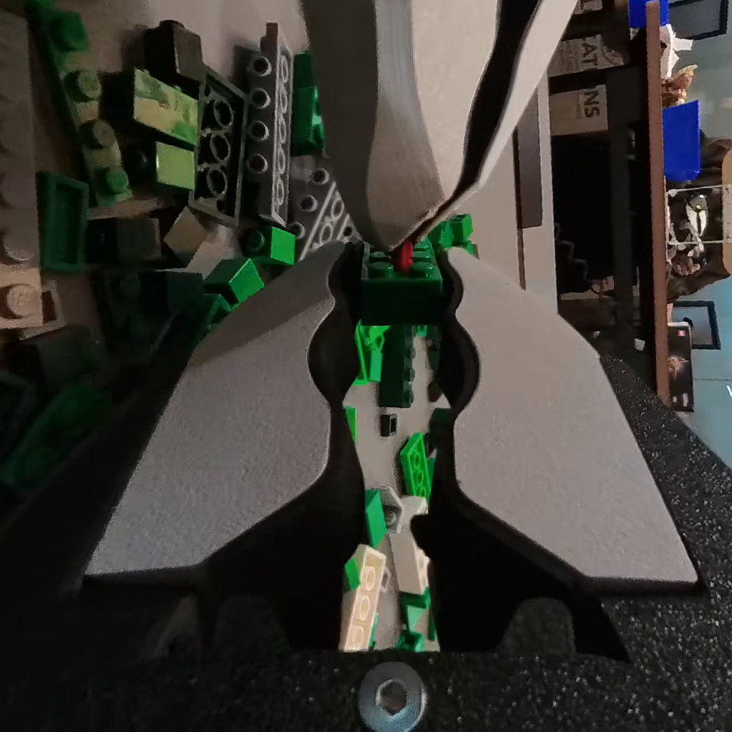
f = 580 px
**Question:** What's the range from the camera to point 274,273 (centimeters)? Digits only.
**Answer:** 15.1

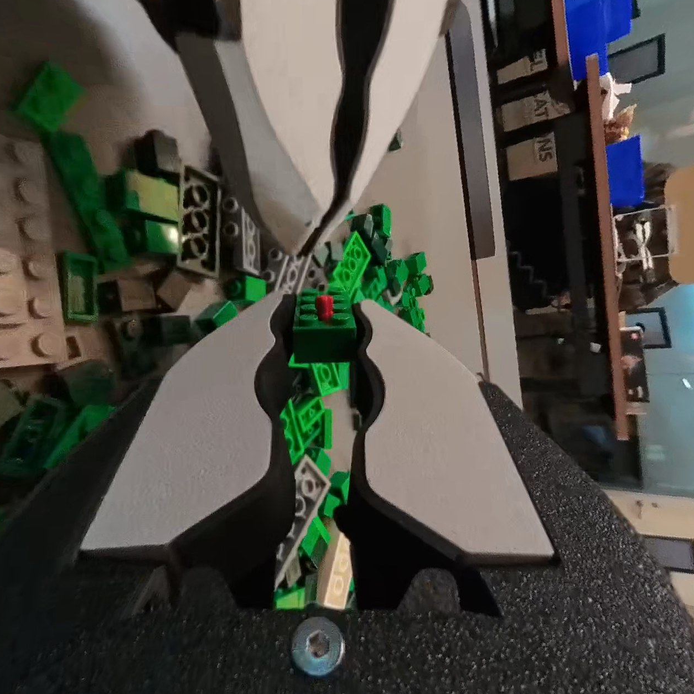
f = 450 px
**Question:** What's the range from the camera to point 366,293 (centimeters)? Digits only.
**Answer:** 21.5

